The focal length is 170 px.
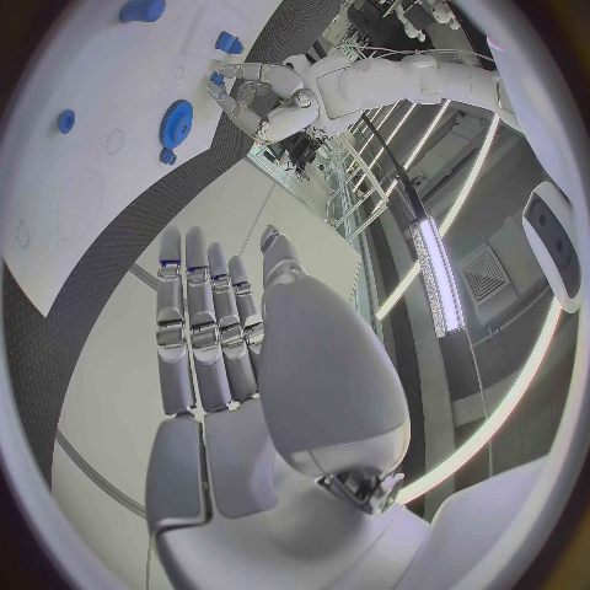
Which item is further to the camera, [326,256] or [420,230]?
[326,256]

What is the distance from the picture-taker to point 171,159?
169 millimetres

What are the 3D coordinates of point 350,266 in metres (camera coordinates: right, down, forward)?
(0.577, -0.213, 1.505)

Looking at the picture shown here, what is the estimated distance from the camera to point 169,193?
0.234 meters

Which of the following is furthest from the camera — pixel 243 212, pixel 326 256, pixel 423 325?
pixel 423 325

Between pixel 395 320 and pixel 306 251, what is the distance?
1.931 metres

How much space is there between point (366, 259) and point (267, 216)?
2.285 meters

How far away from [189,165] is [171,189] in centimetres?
5.6

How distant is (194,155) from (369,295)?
113.70 inches

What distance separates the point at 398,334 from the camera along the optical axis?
217.9 centimetres

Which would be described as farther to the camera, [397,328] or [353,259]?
[397,328]

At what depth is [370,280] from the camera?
8.779ft

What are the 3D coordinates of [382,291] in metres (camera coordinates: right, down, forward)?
(1.601, -0.027, 2.594)

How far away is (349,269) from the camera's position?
149.5 cm

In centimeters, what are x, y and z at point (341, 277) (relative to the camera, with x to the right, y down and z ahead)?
(45.6, -12.1, 144.1)

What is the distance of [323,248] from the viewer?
137.2 cm

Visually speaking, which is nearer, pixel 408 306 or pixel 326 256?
pixel 326 256

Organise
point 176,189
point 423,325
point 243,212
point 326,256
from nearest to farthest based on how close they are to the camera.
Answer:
point 176,189, point 243,212, point 326,256, point 423,325

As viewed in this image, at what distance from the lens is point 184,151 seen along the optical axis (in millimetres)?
208

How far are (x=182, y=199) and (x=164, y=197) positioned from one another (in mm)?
84

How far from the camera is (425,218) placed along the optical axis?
1.628ft

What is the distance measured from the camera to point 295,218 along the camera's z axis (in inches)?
50.03

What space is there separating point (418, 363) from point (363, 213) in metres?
2.602
